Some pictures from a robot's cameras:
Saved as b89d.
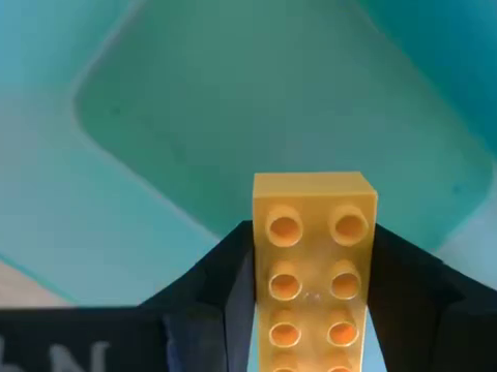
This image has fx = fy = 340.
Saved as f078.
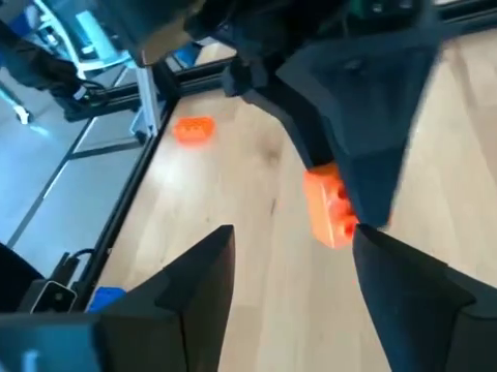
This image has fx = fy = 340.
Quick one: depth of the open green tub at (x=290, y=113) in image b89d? 0.142 m
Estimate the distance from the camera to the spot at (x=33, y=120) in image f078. 3.060 m
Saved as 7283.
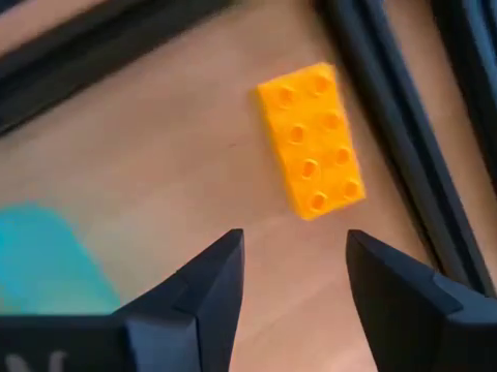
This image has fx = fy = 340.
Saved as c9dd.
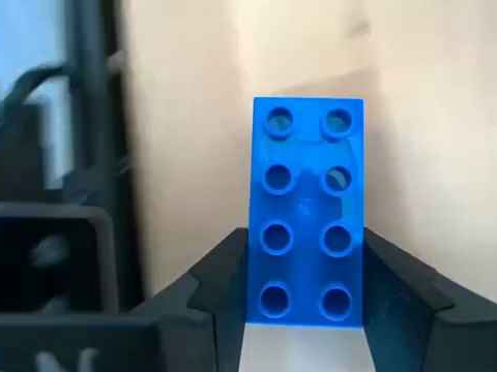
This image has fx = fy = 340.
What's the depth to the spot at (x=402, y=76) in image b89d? 0.138 m
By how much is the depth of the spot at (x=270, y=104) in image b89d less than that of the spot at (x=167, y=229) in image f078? 0.320 m
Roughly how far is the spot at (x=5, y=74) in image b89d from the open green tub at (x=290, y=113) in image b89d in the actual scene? 0.115 m
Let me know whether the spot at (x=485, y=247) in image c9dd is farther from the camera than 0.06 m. Yes
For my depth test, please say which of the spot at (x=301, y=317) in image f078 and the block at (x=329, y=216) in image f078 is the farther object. The spot at (x=301, y=317) in image f078
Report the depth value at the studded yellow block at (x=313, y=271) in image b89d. 0.088 m
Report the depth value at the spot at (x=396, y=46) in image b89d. 0.135 m
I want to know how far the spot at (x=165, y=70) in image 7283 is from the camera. 0.150 m
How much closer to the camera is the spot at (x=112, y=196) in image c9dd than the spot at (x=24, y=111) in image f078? 2.779 m
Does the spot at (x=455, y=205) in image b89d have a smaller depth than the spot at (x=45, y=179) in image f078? Yes
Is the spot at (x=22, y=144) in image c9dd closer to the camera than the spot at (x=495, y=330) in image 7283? No
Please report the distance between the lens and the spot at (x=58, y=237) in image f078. 1.860 m
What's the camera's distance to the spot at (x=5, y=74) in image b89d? 0.137 m
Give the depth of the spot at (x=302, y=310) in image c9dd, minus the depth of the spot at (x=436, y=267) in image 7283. -0.106 m
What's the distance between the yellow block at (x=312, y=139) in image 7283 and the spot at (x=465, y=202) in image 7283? 0.109 m
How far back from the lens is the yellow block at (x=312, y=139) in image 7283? 0.142 m
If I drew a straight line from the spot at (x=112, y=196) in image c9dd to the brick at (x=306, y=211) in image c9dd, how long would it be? 0.078 m
